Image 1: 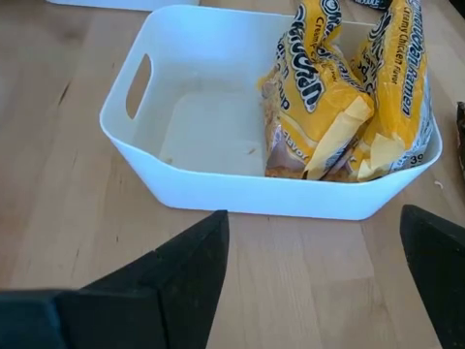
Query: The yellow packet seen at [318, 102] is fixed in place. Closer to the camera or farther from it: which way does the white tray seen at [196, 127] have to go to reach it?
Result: closer
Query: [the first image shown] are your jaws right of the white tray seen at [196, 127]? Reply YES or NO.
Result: YES
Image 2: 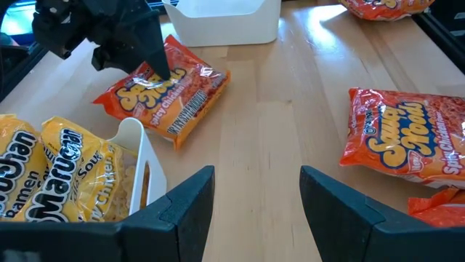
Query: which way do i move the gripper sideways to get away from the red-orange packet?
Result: right
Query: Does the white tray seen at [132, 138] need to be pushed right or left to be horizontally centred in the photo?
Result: right
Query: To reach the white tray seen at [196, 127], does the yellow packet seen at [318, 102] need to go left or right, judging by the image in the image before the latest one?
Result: left
